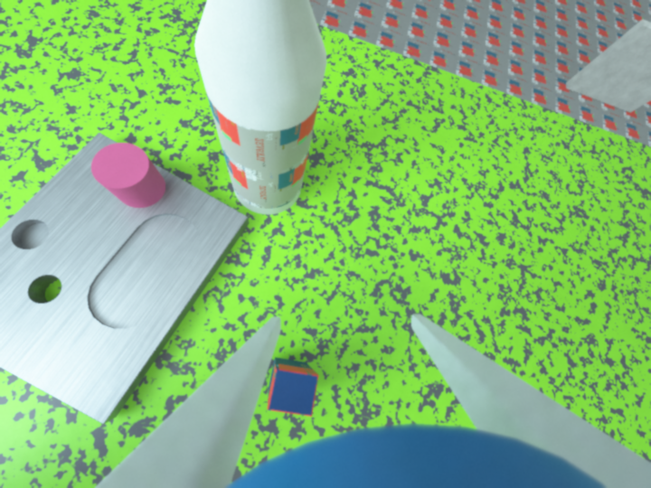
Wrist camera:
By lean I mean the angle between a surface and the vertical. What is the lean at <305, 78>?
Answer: 26 deg
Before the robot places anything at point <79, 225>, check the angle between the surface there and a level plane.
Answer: 0 deg
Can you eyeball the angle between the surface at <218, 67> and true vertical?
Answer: 26 deg
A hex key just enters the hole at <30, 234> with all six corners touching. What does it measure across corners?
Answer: 1 in
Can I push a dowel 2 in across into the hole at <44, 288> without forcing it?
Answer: no
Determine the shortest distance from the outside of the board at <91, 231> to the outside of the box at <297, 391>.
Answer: 3 in
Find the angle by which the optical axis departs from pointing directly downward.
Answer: 19 deg
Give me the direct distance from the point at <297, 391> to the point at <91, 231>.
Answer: 8 in
